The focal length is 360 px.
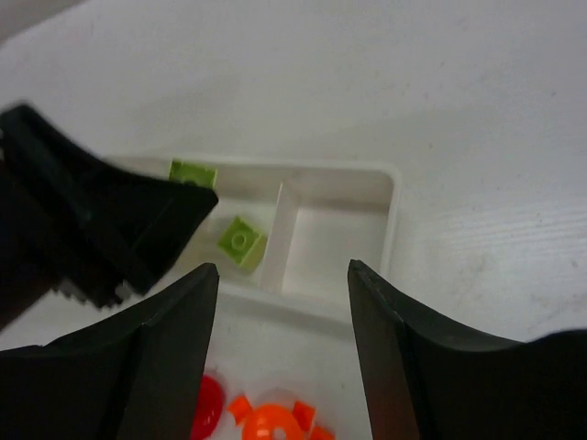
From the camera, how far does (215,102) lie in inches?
14.94

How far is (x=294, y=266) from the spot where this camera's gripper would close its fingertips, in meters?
0.143

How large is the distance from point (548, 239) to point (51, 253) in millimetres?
277

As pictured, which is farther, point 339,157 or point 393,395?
point 339,157

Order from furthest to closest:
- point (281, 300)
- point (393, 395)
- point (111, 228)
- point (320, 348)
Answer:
1. point (320, 348)
2. point (281, 300)
3. point (111, 228)
4. point (393, 395)

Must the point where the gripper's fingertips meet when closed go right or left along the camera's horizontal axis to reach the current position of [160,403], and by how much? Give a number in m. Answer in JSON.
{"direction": "left", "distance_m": 0.027}

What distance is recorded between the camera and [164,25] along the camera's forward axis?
0.451 meters

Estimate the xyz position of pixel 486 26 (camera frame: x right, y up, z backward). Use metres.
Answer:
(0.152, 0.156, -0.284)

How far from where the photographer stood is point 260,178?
28.5 cm

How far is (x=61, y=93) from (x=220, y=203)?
351 mm

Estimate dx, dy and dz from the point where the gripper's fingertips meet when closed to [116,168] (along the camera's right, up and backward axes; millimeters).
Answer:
(-83, 46, -29)

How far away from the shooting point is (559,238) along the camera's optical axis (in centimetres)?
22.7

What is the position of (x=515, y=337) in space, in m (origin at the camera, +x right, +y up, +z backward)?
(0.137, -0.072, -0.223)

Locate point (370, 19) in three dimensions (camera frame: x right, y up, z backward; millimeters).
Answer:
(69, 187, -330)

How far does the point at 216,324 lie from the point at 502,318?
0.216m

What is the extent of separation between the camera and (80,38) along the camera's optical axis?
524 millimetres

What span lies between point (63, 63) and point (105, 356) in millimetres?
609

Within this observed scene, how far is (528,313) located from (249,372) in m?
0.202

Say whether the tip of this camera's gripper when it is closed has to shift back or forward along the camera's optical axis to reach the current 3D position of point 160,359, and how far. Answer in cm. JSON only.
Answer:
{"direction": "back", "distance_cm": 6.3}

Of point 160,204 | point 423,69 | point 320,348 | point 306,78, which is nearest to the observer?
point 160,204

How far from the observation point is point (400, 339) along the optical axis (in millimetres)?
76

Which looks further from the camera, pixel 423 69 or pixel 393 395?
pixel 423 69

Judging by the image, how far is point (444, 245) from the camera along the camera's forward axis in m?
0.254

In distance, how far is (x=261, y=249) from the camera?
0.954 ft

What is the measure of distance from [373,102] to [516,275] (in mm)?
173

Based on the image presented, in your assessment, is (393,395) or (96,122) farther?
(96,122)

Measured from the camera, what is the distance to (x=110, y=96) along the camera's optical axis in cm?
45.6
